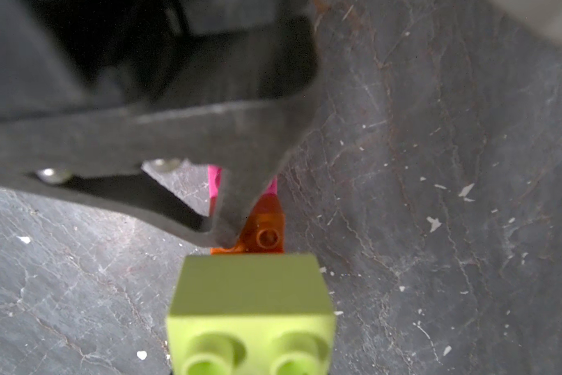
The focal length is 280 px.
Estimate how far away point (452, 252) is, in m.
0.177
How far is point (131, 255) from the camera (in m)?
0.157
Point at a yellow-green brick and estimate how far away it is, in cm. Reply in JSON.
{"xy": [250, 317], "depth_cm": 5.9}
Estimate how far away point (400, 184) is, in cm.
15.5
